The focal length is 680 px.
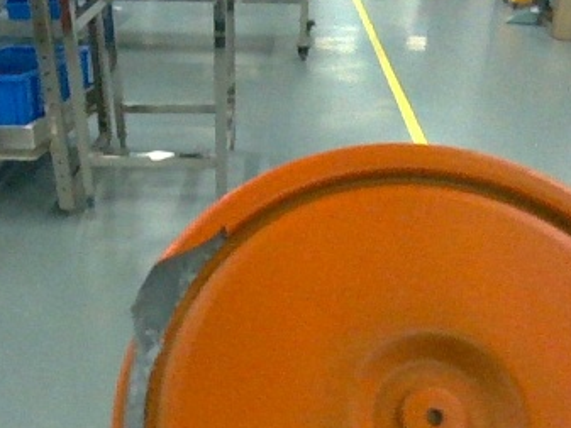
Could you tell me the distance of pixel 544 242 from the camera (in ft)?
0.23

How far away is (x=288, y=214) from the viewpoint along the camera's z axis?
7.2 centimetres

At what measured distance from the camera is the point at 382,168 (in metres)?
0.07

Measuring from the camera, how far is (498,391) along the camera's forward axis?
2.96 inches

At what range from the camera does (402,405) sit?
0.256 ft

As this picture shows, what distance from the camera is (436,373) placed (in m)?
0.08

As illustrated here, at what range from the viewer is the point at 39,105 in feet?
7.19

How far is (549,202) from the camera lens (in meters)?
0.07
